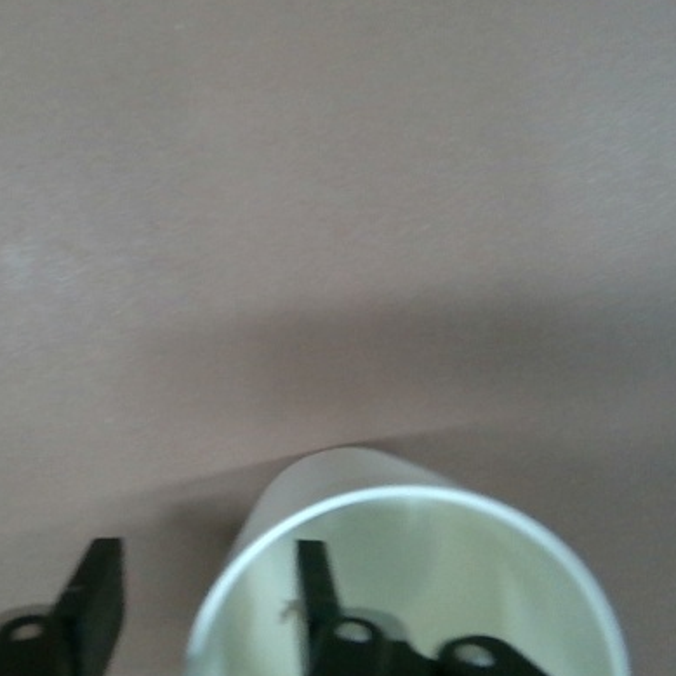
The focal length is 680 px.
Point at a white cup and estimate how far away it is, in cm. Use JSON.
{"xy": [426, 551], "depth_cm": 19.4}
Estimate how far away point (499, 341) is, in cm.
19.4
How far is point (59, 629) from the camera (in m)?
0.120
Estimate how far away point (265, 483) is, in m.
0.198
